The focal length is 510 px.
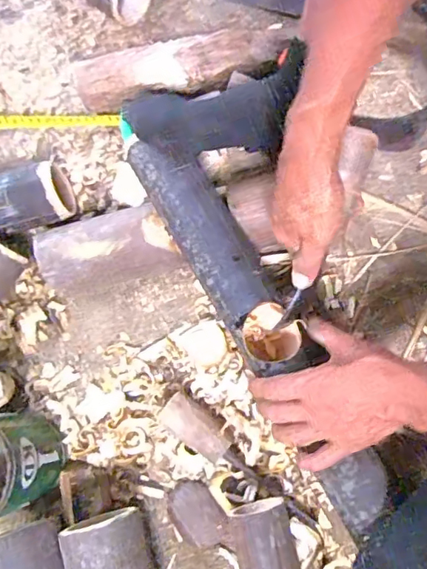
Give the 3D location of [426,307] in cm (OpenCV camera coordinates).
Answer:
(24.4, 2.7, 55.6)

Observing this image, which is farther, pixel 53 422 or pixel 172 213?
pixel 53 422

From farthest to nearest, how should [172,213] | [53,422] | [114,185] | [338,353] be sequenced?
[114,185], [53,422], [172,213], [338,353]

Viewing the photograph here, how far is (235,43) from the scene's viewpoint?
0.622 metres

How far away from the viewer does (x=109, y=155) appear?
2.162ft

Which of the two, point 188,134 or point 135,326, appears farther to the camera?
point 135,326

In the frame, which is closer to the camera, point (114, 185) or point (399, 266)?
point (399, 266)

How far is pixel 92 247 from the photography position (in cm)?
57.5

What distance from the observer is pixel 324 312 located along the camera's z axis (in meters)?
0.570

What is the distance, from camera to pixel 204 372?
580 mm

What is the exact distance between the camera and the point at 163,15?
700mm

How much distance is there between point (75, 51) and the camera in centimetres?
70.8

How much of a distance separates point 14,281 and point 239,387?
278mm

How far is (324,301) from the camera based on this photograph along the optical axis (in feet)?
1.879

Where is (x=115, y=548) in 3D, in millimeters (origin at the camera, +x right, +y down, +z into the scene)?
(-91, 251, 481)

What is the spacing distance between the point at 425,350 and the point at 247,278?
0.733ft

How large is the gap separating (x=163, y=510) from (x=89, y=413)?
0.441 feet

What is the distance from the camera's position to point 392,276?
56.9 centimetres

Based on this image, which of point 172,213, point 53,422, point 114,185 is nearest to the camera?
point 172,213

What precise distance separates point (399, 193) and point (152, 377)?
1.170ft

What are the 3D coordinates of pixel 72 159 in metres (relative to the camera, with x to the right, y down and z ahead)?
(-0.166, -0.147, 0.671)

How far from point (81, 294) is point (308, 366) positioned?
0.950 feet

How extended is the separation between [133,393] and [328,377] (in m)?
0.236
